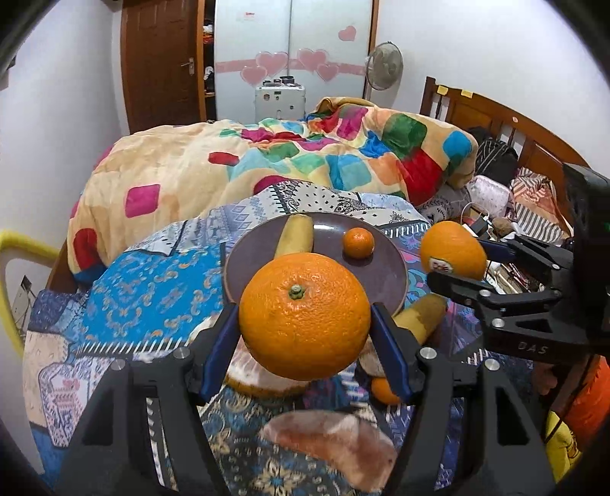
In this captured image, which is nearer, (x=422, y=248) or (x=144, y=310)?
(x=422, y=248)

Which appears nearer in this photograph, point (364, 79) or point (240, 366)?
point (240, 366)

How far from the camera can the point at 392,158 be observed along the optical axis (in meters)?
0.61

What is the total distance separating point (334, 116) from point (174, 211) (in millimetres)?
830

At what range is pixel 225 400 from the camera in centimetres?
15.3

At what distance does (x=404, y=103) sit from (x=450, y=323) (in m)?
1.92

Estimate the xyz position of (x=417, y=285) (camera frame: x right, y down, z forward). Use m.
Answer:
(0.132, 0.047, 0.252)

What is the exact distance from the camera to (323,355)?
87mm

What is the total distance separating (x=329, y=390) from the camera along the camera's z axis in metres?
0.17

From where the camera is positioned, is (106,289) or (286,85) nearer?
(106,289)

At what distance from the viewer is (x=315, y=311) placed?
3.62 inches

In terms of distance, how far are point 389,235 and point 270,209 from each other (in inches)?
8.45

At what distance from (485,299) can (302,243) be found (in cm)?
18.1

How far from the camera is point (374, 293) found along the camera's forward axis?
0.758ft

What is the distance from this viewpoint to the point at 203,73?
133.9 centimetres

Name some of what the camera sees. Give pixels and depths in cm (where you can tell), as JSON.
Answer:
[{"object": "pinkish peeled segment", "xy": [336, 450]}, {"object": "small orange fruit", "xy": [383, 391], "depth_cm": 14.2}, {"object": "small tangerine", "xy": [358, 243], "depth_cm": 25.7}, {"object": "brown plate", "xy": [385, 279], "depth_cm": 24.2}, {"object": "patterned cloth", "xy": [153, 290], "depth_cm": 23.0}]

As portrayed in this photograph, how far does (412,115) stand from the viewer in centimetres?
62.0

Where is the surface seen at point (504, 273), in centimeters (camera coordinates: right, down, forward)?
(61.1, 8.4, 52.2)
